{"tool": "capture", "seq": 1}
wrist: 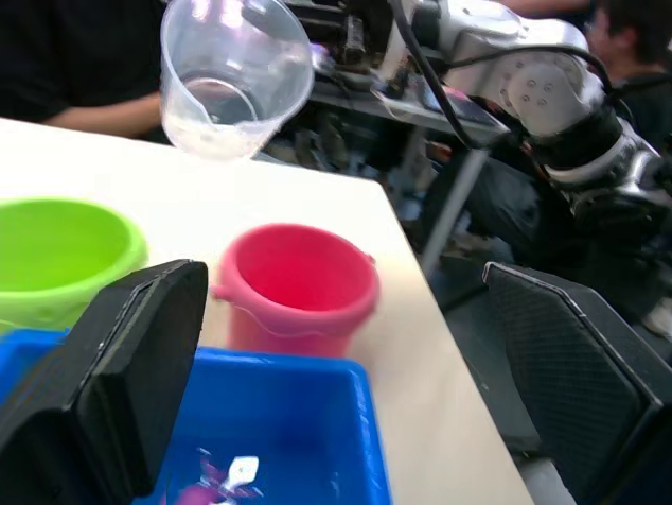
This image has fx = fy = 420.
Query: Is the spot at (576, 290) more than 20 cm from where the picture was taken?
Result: no
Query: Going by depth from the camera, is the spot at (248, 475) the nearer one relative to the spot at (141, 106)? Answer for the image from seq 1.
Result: yes
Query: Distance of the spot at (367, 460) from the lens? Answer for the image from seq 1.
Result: The depth is 19.8 cm.
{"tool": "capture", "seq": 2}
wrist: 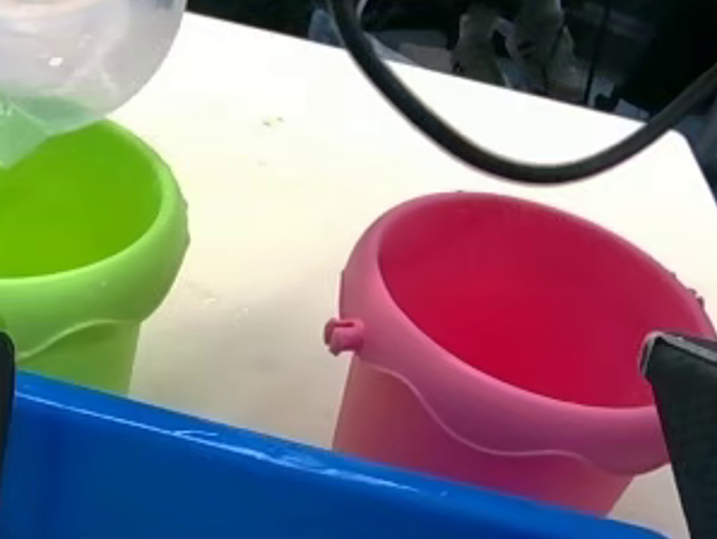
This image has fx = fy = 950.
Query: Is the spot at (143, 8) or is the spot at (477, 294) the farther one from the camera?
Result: That would be the spot at (477, 294).
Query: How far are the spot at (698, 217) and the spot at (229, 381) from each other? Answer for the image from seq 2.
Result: My estimate is 36.3 cm.
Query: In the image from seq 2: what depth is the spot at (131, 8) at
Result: Maybe 27.0 cm.
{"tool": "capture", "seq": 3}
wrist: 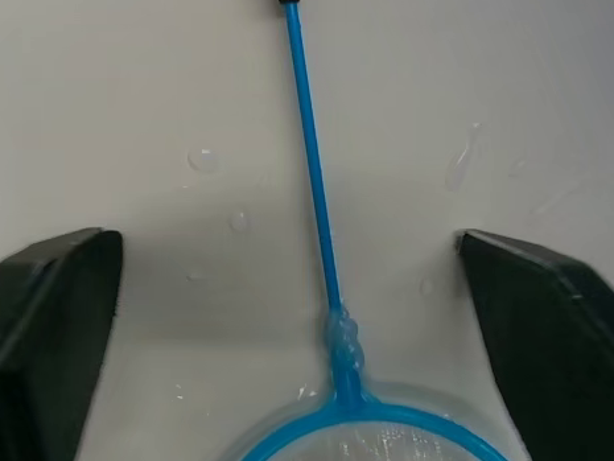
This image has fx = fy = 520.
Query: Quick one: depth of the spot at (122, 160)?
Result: About 9.5 cm from the camera.
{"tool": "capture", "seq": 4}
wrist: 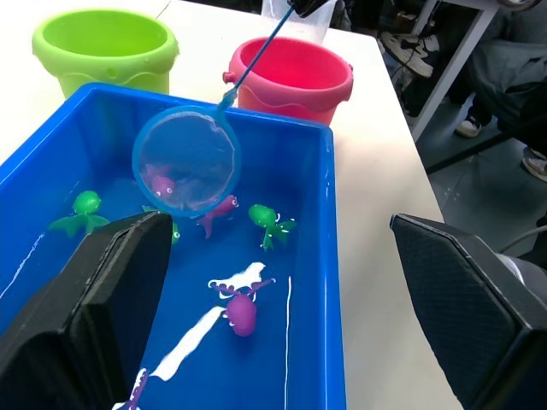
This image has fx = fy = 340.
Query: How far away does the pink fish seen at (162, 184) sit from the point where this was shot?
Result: It's roughly 22.3 cm from the lens.
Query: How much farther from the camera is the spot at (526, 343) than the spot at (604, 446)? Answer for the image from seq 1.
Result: I'd say 2.1 cm.
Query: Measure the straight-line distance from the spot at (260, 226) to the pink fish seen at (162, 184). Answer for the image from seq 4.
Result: Straight line: 7.7 cm.
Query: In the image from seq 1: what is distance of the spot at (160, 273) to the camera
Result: 7.7 cm from the camera.
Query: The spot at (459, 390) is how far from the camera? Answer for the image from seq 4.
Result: I'd say 6.8 cm.
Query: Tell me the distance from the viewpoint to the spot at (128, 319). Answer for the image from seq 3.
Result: Approximately 10.0 cm.
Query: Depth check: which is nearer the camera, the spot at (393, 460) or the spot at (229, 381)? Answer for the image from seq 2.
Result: It's the spot at (393, 460).
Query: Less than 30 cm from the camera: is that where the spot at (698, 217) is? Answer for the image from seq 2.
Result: no
